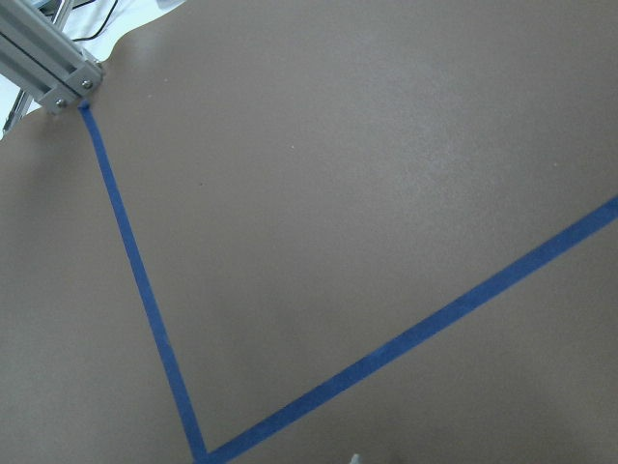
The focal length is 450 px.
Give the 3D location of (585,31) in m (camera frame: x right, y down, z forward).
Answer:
(0.179, -0.129, 0.287)

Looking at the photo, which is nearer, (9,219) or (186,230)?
(186,230)

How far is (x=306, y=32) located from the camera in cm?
37.7

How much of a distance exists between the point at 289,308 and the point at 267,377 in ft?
0.144

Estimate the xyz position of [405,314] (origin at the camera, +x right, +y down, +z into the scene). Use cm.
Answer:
(5.6, 4.9, 26.0)

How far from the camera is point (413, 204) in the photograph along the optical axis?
28.4cm

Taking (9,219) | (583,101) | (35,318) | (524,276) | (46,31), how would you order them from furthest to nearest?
(9,219), (46,31), (35,318), (583,101), (524,276)

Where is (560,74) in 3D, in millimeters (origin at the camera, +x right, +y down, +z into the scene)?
(159, -99, 282)

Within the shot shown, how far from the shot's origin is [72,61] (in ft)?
1.381

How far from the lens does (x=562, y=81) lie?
0.918 feet

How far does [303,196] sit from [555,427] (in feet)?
0.653

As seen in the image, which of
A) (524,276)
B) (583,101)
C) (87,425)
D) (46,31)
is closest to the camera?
(524,276)

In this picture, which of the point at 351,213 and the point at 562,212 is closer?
the point at 562,212

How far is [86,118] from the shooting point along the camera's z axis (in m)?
0.438

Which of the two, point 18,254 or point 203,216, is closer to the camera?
point 203,216

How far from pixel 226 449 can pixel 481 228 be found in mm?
201

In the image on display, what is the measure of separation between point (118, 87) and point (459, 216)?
0.353 m

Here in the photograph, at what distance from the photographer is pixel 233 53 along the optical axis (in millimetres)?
400

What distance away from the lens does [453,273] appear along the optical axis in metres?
0.259

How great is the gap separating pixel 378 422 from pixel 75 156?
0.362m

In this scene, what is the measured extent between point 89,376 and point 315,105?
261 millimetres

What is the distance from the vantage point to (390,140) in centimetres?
30.8

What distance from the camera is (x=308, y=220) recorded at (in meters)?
0.307
